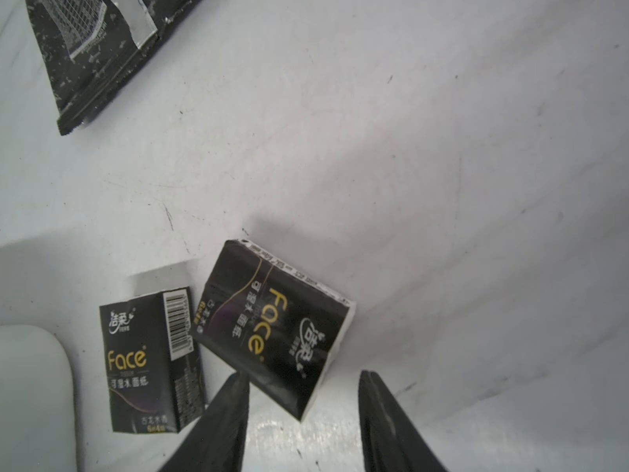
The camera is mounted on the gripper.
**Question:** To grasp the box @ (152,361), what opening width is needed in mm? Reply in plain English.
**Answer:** For the box @ (152,361), the width is 47 mm.

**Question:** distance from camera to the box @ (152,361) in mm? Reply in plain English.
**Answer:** The box @ (152,361) sits 126 mm from the camera.

